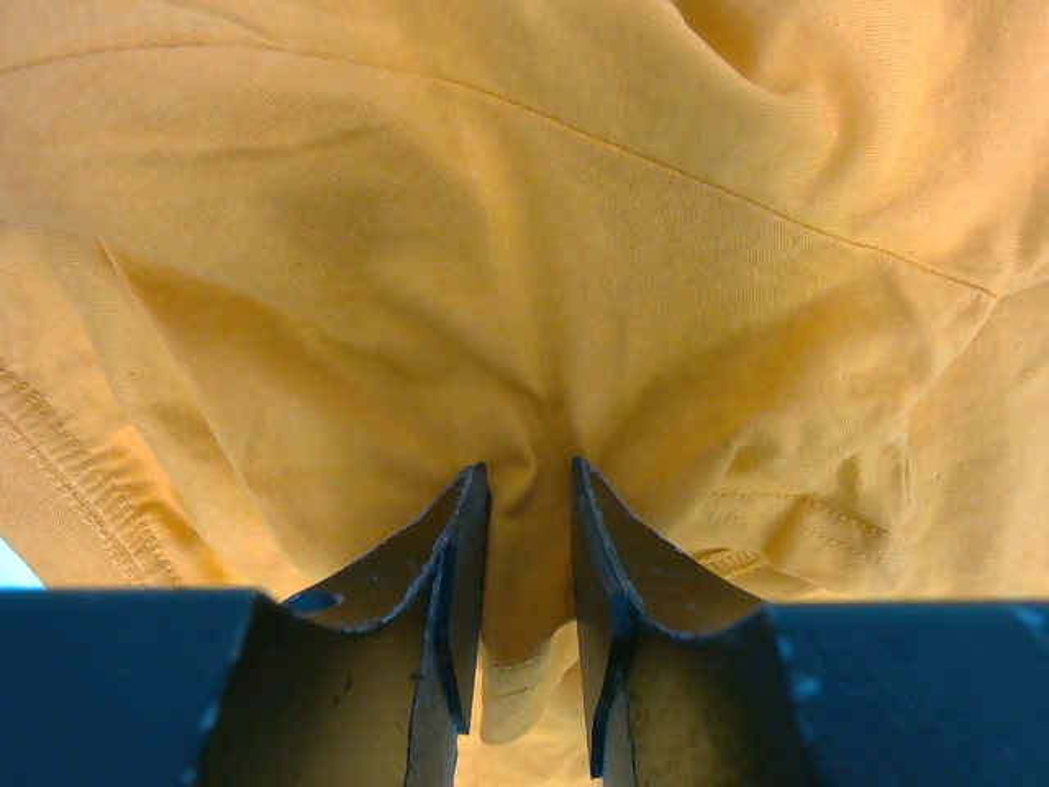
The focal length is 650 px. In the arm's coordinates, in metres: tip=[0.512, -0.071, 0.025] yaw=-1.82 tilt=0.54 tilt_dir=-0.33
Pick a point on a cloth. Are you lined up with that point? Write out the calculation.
Cloth: at (336, 253)
Where the gripper would land: (526, 476)
Offset right in the image: about -0.035 m
Offset up in the image: about 0.052 m
Image right, in the arm's axes = (cos(yaw), sin(yaw)) = (cos(-1.82), sin(-1.82)) = (-0.247, -0.969)
Image up, in the arm's axes = (-sin(yaw), cos(yaw)) = (0.969, -0.247)
Move = offset right * image right + offset up * image up = -0.035 * (-0.247, -0.969) + 0.052 * (0.969, -0.247) = (0.059, 0.021) m
Target = tip + move = (0.512, -0.071) + (0.059, 0.021) = (0.571, -0.050) m
Length of the move = sqrt(0.059^2 + 0.021^2) = 0.063 m
Lined up (within 0.02 m)? 0.063 >= 0.02, so no
